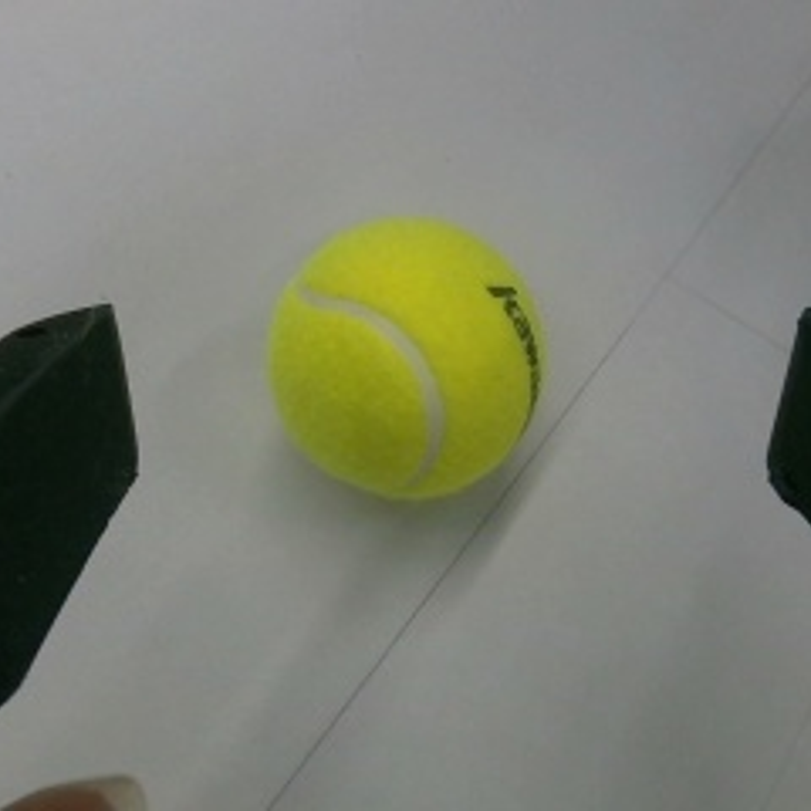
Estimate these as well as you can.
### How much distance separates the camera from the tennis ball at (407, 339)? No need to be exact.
15 centimetres

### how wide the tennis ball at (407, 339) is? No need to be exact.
6 centimetres

